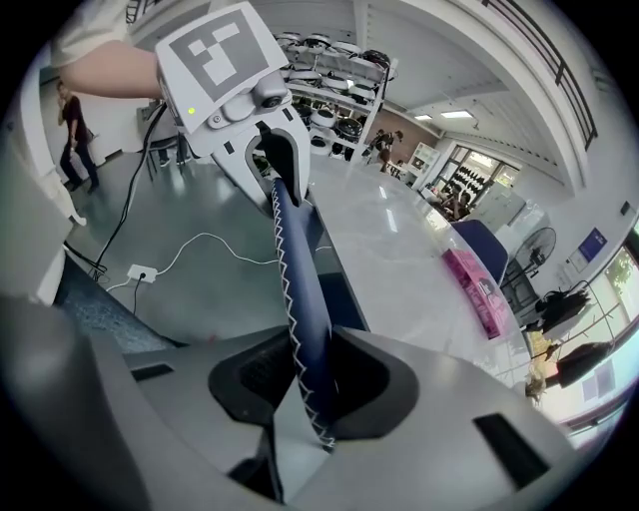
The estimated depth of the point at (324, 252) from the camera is 1.287 m.
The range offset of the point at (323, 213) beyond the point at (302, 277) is 0.184 m.
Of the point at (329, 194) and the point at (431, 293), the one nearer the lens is the point at (431, 293).
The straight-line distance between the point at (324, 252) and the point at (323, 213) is 0.996 m.
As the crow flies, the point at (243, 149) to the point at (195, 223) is 1.377 m.
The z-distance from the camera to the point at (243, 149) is 0.121 m.
